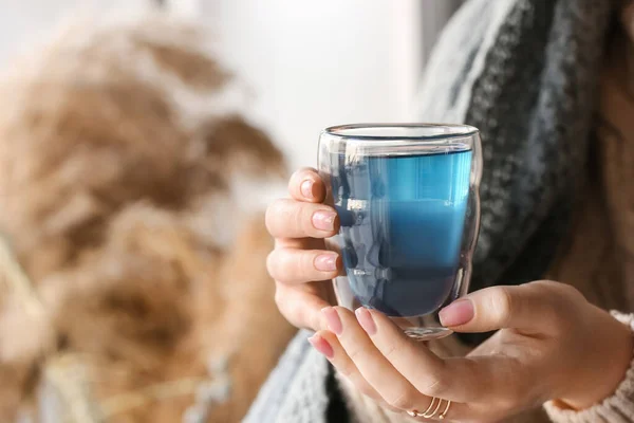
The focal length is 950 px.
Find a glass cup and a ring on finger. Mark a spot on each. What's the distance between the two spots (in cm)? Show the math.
Glass cup: pixel (404, 217), depth ≈ 43.1 cm
Ring on finger: pixel (432, 409), depth ≈ 44.9 cm
Difference in the image plane ≈ 9.2 cm
Depth difference = 44.9 - 43.1 = 1.8 cm
Straight-line distance = √(difference in the image plane² + depth difference²) = √(9.2² + 1.8²) = 9.4 cm
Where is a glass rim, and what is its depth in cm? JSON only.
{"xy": [404, 128], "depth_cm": 47.8}
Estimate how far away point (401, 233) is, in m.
0.43
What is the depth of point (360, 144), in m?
0.43
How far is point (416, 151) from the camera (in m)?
0.42
